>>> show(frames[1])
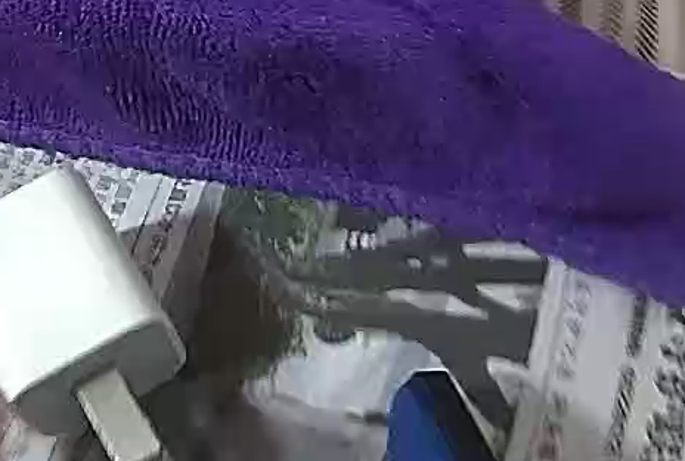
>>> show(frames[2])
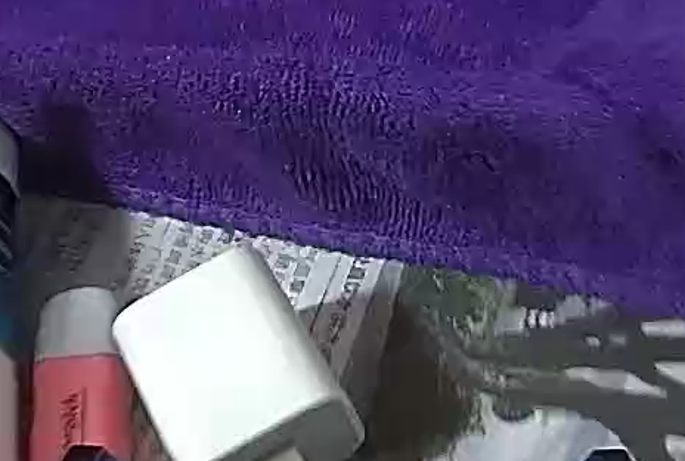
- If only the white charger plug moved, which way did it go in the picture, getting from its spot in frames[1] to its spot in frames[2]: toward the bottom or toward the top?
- Toward the bottom.
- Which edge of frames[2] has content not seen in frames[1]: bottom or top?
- Top.
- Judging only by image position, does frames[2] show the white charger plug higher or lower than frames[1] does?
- Lower.
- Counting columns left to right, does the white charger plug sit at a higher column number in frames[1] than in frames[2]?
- No.
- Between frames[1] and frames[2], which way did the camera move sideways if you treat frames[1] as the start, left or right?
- Left.
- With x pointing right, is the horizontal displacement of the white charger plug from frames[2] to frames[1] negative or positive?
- Negative.
